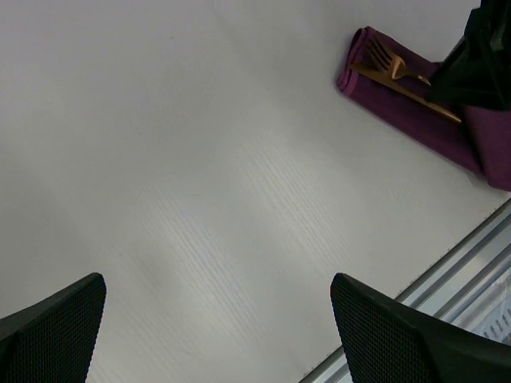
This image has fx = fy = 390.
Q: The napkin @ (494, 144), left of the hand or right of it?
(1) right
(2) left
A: 1
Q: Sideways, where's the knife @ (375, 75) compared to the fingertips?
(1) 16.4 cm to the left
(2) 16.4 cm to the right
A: 2
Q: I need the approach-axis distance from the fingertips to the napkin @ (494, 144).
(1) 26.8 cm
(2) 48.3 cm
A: 1
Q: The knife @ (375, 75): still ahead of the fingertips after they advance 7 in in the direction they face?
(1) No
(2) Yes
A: 2
